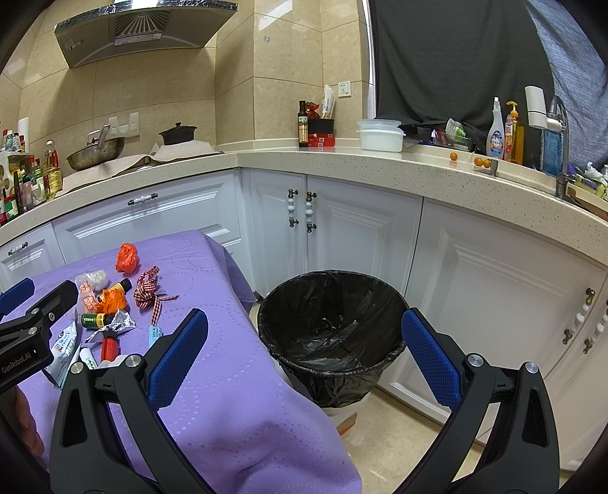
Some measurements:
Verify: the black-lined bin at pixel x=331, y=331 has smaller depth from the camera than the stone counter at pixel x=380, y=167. No.
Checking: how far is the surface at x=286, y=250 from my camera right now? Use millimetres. It's roughly 832mm from the lens.
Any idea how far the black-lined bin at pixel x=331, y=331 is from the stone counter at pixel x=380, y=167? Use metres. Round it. I'd say 0.38m.
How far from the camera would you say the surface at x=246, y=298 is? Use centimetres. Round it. Somewhere near 75cm.
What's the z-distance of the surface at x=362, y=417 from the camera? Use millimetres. About 654mm from the camera.
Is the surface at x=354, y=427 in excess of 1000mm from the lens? No.
